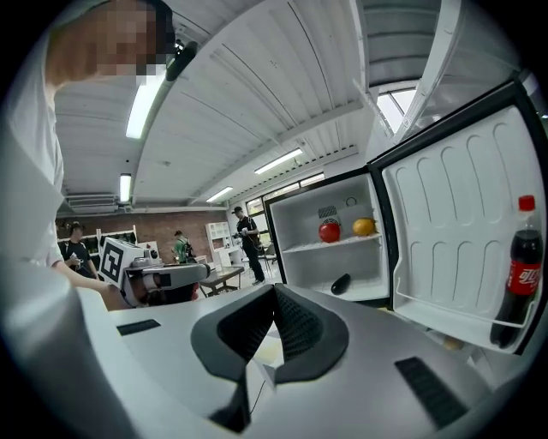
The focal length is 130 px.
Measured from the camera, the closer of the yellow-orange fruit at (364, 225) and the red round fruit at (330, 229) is the yellow-orange fruit.
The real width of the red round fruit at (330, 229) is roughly 7.7 centimetres.
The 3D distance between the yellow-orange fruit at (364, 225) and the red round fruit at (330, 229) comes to 11.6 centimetres.
